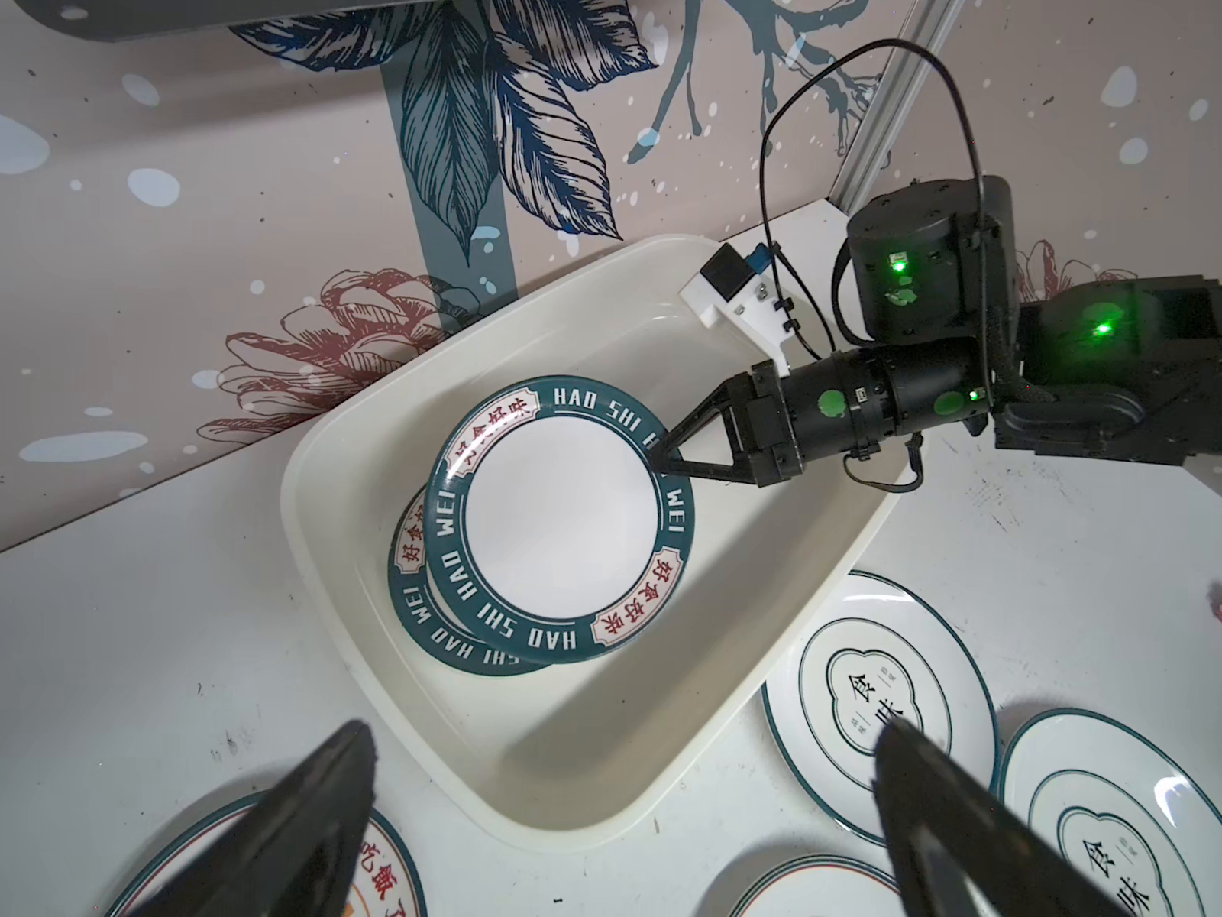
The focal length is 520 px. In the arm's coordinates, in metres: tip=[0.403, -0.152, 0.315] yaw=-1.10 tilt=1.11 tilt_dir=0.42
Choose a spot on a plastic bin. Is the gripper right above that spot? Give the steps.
Plastic bin: at (608, 755)
Going straight down, the gripper lands at: (576, 820)
Error right in the picture ≈ 0.023 m
Error up in the picture ≈ 0.039 m
Picture right, in the arm's axes = (cos(yaw), sin(yaw)) = (cos(-1.10), sin(-1.10)) = (0.454, -0.891)
Picture up, in the arm's axes = (-sin(yaw), cos(yaw)) = (0.891, 0.454)
Move = error right * picture right + error up * picture up = 0.023 * (0.454, -0.891) + 0.039 * (0.891, 0.454) = (0.045, -0.003) m
Target = tip + move = (0.403, -0.152) + (0.045, -0.003) = (0.448, -0.155) m
Length of the move = sqrt(0.045^2 + (-0.003)^2) = 0.045 m
Lined up (within 0.02 m)? 0.045 >= 0.02, so no
